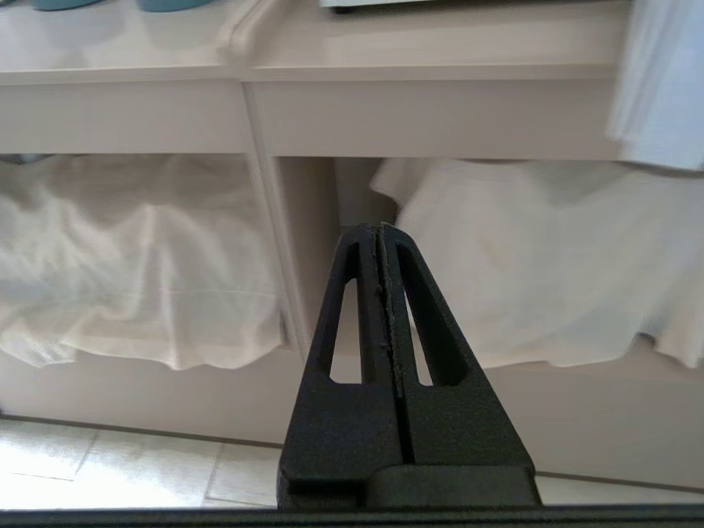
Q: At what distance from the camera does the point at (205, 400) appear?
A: The distance from the camera to the point at (205, 400) is 960 mm.
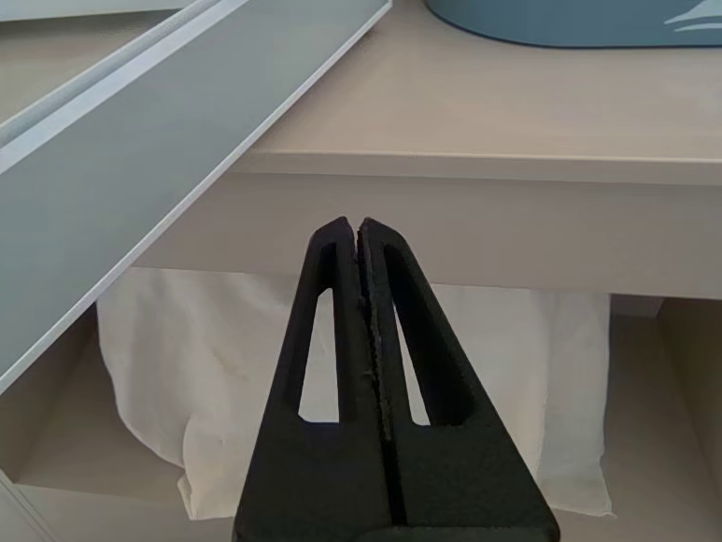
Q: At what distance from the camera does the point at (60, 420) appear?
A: The distance from the camera to the point at (60, 420) is 750 mm.
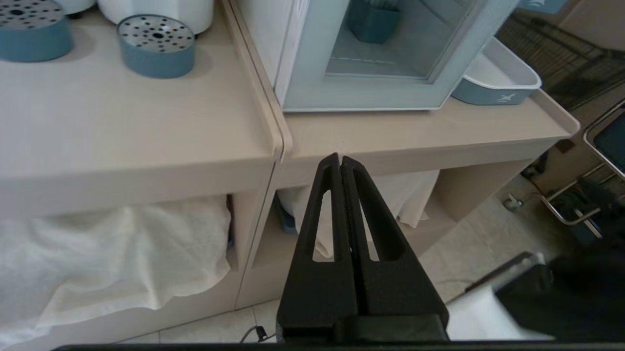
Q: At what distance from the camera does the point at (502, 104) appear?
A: The distance from the camera to the point at (502, 104) is 847 mm.
